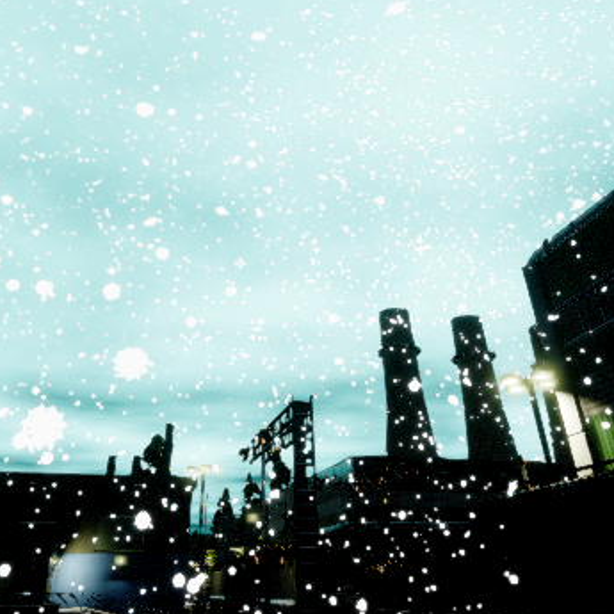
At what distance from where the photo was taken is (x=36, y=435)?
2452mm

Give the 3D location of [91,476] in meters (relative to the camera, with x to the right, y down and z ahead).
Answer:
(-18.04, 13.42, 49.11)

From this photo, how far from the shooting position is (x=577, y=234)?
24.2 meters

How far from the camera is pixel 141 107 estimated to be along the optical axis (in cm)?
476

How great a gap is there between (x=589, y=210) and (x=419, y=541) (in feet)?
97.4

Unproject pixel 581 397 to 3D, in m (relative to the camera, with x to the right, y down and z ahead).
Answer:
(10.75, 3.26, 23.92)

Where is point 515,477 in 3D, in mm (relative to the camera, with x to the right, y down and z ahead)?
(16670, 13124, 49779)

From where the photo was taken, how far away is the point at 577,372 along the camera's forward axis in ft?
79.1

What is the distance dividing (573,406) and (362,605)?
17174 millimetres

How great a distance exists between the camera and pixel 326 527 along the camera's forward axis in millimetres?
47352

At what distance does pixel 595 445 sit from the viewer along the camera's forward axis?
2320 centimetres

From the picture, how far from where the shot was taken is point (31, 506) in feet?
156

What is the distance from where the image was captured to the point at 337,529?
44.4 m

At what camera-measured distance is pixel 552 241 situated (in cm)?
2666
